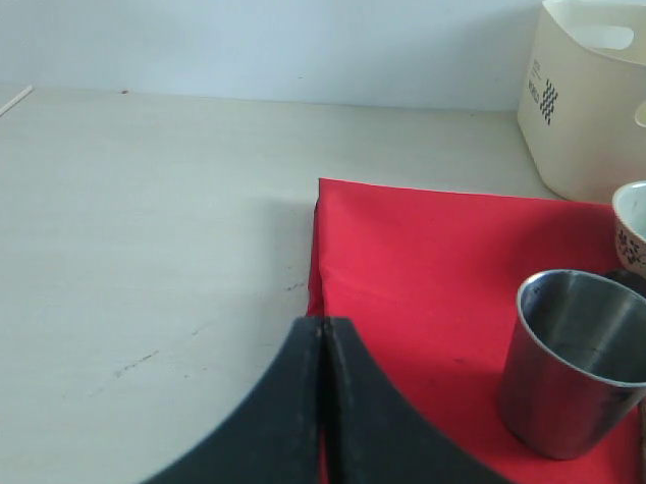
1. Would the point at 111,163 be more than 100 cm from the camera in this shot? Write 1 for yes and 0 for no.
0
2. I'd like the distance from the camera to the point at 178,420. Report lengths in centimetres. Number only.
29.3
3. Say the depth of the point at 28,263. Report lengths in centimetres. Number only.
38.6
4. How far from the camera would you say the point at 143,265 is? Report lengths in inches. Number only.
15.4
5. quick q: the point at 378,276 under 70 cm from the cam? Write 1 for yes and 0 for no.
1
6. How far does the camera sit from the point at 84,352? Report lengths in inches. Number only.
12.8
